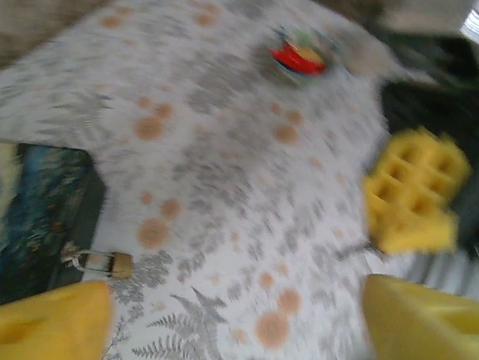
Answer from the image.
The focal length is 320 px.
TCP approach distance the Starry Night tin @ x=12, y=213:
22.3 cm
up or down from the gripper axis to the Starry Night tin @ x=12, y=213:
down
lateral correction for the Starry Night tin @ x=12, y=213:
left by 23.7 cm
